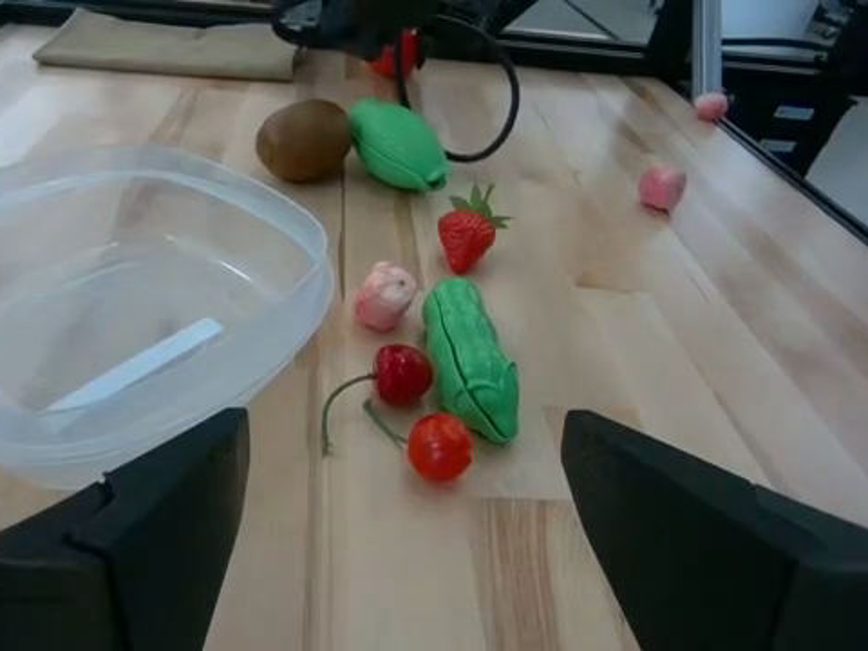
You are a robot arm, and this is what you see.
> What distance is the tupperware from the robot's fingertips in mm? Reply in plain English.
Distance from the fingertips to the tupperware: 221 millimetres.
